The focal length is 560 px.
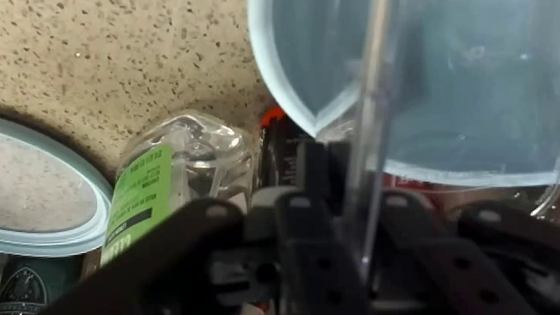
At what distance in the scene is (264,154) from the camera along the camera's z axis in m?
0.32

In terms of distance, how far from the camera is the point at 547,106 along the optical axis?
0.22 meters

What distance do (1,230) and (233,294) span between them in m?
0.41

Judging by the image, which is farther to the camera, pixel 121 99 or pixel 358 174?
pixel 121 99

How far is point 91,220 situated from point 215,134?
160 millimetres

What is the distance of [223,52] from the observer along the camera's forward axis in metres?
0.29

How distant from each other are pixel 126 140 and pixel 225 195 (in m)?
0.09

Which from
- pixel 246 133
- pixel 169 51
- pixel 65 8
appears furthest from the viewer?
pixel 246 133

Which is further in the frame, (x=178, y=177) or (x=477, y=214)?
(x=178, y=177)

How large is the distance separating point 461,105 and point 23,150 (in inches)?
10.97

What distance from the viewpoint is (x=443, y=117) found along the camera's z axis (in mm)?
224

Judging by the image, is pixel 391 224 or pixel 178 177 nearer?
pixel 391 224

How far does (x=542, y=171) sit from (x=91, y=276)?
171 mm

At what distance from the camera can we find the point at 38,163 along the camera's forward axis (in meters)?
0.38

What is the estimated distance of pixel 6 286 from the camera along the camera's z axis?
477 millimetres

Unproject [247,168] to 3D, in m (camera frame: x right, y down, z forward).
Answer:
(-0.020, 0.007, 0.340)

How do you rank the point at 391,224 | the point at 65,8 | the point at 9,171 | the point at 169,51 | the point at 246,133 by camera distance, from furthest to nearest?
the point at 9,171 → the point at 246,133 → the point at 169,51 → the point at 65,8 → the point at 391,224

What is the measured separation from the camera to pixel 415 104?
0.22 metres

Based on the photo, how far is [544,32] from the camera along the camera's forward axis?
0.749ft

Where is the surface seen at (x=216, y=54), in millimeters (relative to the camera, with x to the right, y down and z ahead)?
(-34, -54, 294)

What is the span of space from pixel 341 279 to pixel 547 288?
0.157ft

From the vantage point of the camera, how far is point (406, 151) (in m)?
0.21

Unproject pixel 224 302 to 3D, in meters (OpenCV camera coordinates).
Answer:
(-0.012, 0.031, 0.124)
